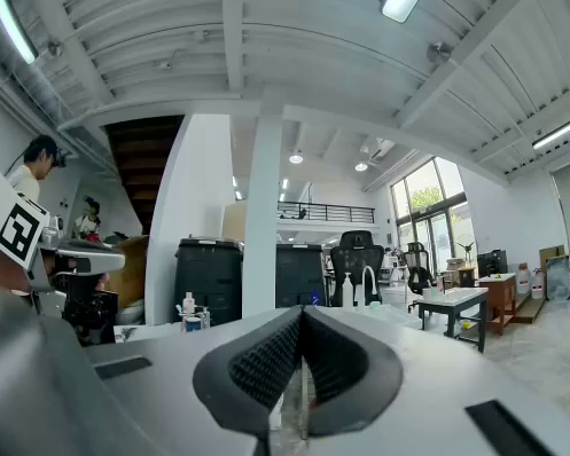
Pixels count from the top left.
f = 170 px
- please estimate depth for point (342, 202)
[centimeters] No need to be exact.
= 735
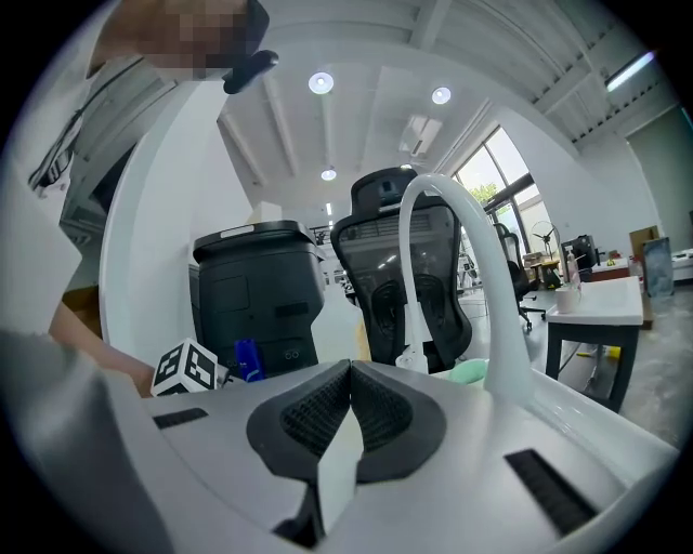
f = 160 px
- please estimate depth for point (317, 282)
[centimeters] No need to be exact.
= 64
